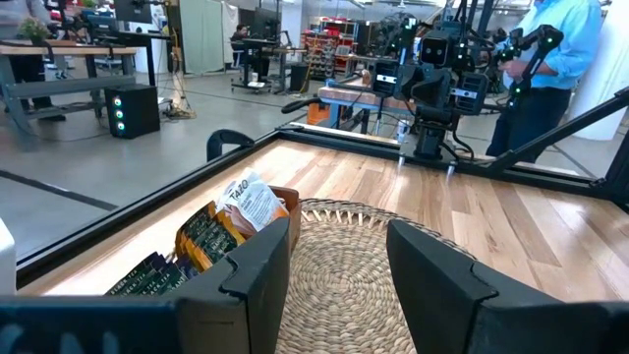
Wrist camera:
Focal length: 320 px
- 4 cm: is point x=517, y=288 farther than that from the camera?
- yes
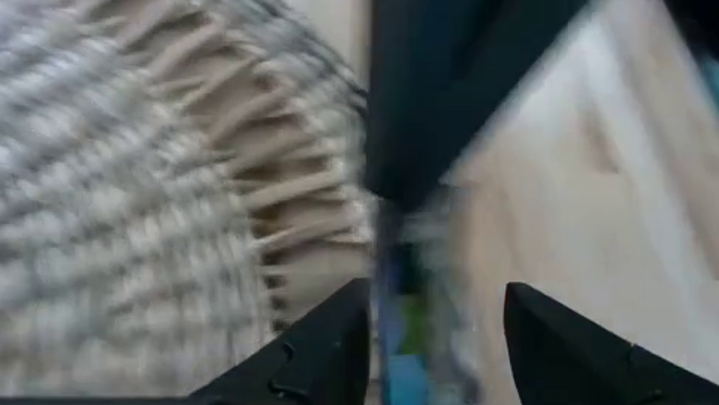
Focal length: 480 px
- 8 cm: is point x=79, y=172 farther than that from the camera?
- yes
